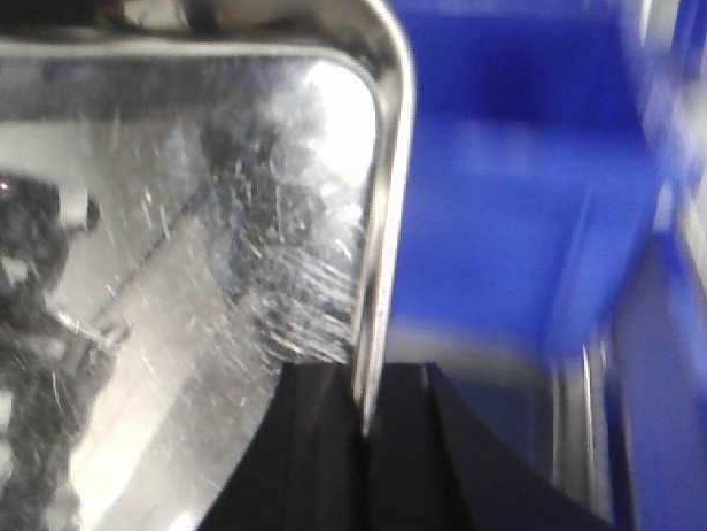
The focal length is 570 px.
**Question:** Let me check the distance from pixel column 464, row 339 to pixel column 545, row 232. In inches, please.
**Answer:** 4.3 in.

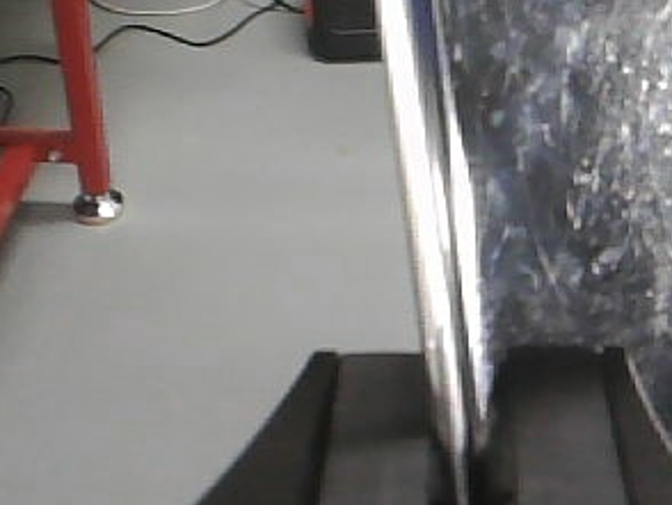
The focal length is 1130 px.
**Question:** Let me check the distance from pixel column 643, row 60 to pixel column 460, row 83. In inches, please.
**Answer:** 1.2 in.

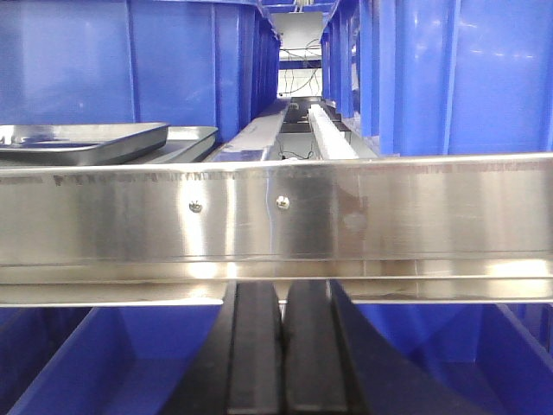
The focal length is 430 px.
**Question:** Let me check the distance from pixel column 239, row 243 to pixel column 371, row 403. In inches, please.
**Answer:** 8.4 in.

